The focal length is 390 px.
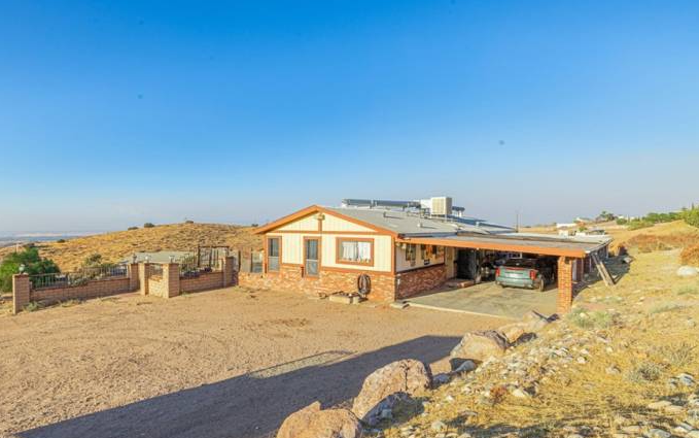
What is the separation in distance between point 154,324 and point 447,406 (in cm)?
1030

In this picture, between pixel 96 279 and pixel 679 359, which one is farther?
pixel 96 279

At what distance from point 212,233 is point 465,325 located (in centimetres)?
4114

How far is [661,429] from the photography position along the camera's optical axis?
3.39m

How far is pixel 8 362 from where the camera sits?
8.42m

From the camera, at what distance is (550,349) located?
20.7ft

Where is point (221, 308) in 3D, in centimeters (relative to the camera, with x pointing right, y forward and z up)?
(-478, 1431, -336)

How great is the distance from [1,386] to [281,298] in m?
10.1

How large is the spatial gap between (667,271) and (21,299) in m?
24.9

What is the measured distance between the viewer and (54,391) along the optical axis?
6867 millimetres

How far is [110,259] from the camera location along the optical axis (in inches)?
1296

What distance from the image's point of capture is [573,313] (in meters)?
9.56

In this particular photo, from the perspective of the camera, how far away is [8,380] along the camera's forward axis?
7349 mm

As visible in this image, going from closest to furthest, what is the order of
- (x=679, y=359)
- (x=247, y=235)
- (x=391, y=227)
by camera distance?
(x=679, y=359) < (x=391, y=227) < (x=247, y=235)

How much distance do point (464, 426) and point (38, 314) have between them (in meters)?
15.4

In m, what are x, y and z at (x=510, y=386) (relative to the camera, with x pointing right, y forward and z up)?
(1.94, 4.89, -2.05)

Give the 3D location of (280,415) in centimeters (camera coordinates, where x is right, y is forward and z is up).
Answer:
(-107, 591, -302)

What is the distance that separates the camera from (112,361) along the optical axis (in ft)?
28.0

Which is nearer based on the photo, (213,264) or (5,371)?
(5,371)

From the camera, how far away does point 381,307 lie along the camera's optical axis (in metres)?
14.6

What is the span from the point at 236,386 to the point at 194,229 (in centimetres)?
4640

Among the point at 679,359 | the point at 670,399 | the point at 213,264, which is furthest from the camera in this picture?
the point at 213,264

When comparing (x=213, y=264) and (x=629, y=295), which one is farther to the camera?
(x=213, y=264)
